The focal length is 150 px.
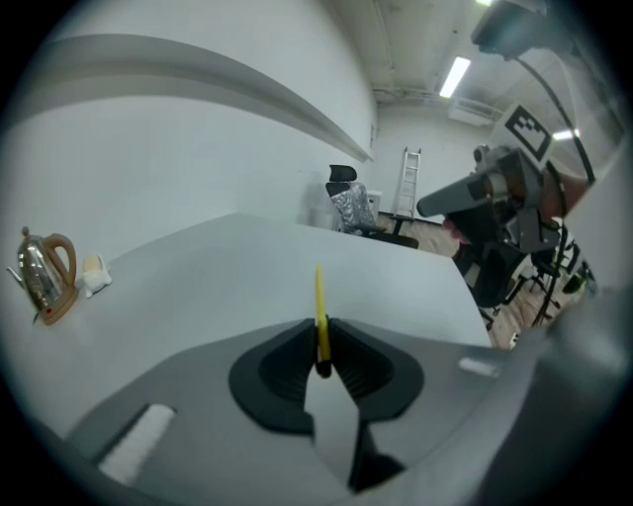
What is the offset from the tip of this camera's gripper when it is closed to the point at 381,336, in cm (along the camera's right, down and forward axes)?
(7.9, 6.5, 6.6)

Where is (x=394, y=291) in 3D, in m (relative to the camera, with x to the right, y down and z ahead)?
(0.145, 0.079, 0.256)

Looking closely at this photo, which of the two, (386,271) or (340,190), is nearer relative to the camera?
(386,271)

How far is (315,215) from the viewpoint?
157.4cm

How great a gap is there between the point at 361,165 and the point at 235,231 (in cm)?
319.7

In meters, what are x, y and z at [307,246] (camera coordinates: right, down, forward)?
(-0.027, -0.006, 0.404)

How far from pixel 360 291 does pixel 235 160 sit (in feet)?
2.625

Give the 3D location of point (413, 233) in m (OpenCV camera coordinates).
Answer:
(2.096, -0.329, 2.894)

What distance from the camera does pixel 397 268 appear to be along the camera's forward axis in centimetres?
32.2

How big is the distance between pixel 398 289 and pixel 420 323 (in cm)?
8.1

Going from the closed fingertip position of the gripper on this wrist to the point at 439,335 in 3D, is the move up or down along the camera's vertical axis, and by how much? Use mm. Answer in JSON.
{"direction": "down", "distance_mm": 76}

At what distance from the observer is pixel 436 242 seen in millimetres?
2537

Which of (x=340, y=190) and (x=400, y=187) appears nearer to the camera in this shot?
(x=340, y=190)

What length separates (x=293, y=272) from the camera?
30.0 cm

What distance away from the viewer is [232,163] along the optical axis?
2.041ft

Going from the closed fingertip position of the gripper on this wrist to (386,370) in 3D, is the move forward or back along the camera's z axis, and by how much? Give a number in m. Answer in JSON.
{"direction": "back", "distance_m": 0.058}

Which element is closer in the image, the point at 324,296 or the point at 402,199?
the point at 324,296

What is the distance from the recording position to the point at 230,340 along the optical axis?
159 millimetres

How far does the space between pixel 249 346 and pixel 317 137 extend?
157.8 cm

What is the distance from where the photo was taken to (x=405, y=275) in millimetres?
299

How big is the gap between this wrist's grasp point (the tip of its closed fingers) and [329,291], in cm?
14.8

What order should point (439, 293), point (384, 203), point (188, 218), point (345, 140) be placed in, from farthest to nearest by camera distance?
point (384, 203) > point (345, 140) > point (188, 218) > point (439, 293)

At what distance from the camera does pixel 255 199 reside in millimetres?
824

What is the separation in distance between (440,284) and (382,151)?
4366 millimetres

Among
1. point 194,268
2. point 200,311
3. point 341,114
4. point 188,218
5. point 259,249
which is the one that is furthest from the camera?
point 341,114

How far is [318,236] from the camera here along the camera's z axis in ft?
1.540

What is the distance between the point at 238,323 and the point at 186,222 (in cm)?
58.7
